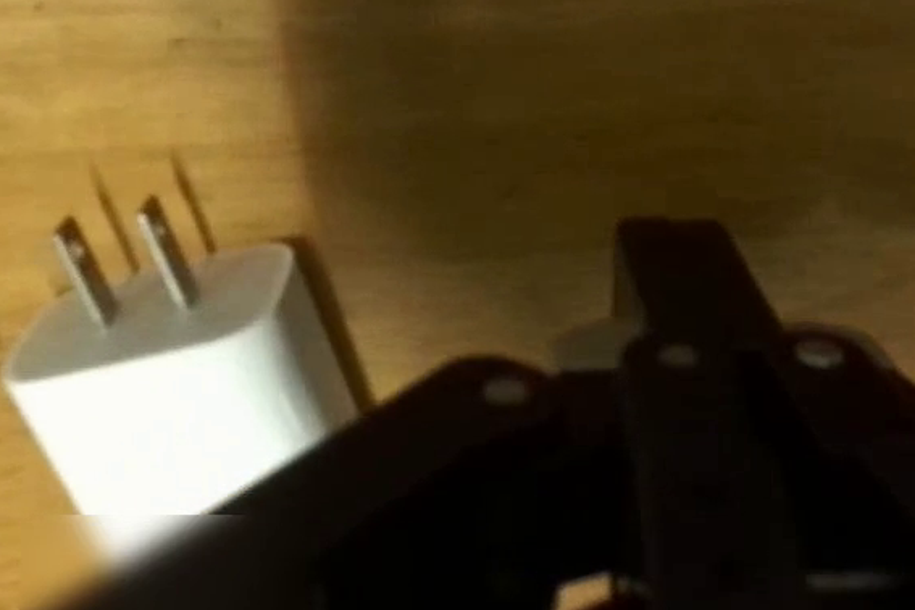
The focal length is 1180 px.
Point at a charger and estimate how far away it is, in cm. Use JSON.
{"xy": [171, 399], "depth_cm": 16.8}
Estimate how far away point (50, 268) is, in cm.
18.7
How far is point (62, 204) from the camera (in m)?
0.18
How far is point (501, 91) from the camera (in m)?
0.17
